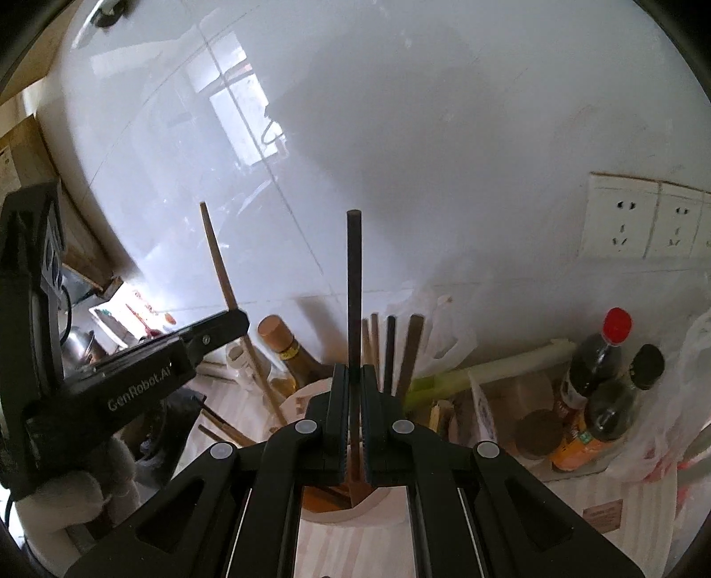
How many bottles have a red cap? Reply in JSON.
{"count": 1}
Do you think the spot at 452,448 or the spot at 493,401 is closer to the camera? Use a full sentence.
Of the spot at 452,448 and the spot at 493,401, nearest the camera position is the spot at 452,448.
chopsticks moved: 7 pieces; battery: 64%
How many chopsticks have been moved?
7 chopsticks have been moved.
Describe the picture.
A black gripper reaches toward a container of chopsticks on a kitchen counter, with bottles and a long green vegetable beside a shiny tiled wall.
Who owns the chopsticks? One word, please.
Unknown
